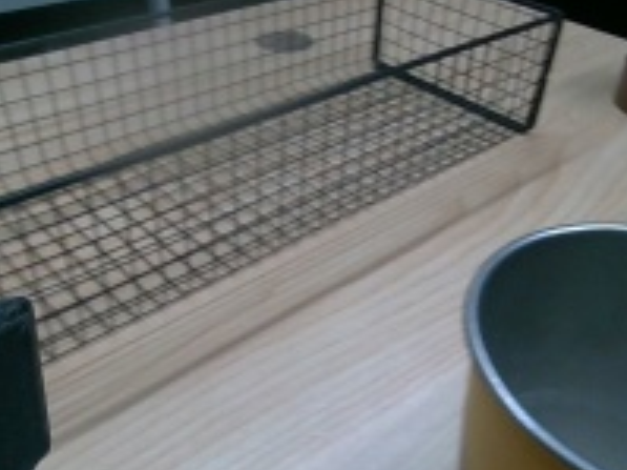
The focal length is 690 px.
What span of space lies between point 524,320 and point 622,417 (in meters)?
0.046

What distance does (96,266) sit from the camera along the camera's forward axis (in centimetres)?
32.6

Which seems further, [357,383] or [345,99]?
[345,99]

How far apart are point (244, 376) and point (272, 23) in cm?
41.2

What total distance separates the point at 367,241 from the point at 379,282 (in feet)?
0.107

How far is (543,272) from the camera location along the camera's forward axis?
0.559 ft

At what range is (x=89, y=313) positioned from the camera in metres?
0.299

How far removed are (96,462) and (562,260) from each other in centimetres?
17.2

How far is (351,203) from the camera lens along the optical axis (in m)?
0.380

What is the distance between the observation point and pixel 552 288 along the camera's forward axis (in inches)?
6.84

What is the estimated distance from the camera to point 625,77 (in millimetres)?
490

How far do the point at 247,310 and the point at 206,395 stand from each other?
5.1cm

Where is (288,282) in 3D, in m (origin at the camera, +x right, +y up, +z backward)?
(-0.012, -0.023, -0.323)

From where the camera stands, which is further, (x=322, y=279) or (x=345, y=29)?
(x=345, y=29)

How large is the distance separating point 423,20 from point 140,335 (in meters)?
0.448

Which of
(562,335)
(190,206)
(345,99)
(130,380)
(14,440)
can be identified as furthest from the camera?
(345,99)

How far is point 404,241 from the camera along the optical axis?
0.354 metres

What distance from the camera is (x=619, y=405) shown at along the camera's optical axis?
7.40 inches

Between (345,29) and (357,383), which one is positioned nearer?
(357,383)

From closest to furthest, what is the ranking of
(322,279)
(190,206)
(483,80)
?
(322,279), (190,206), (483,80)

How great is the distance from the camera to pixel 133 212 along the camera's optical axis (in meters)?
0.364

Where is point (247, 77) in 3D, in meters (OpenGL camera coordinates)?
(-0.049, 0.116, -0.517)

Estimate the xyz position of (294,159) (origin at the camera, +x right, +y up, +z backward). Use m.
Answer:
(-0.011, 0.045, -0.415)
